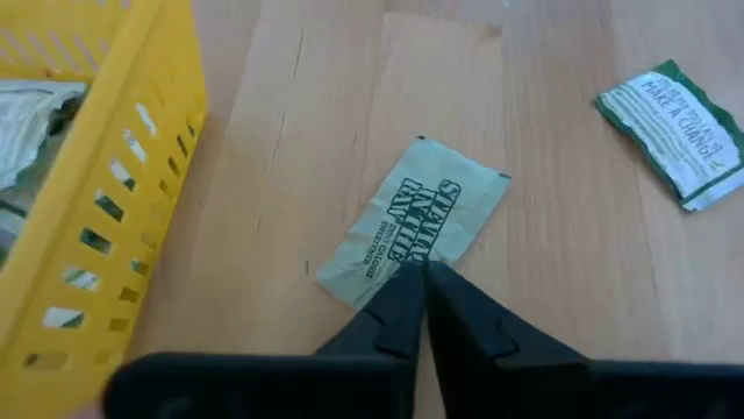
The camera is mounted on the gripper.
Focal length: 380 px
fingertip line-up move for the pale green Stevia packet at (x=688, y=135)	right 101mm, up 36mm
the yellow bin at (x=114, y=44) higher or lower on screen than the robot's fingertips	higher
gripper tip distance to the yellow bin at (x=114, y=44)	91mm
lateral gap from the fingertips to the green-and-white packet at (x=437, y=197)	right 10mm
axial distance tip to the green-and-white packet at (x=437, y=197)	20mm
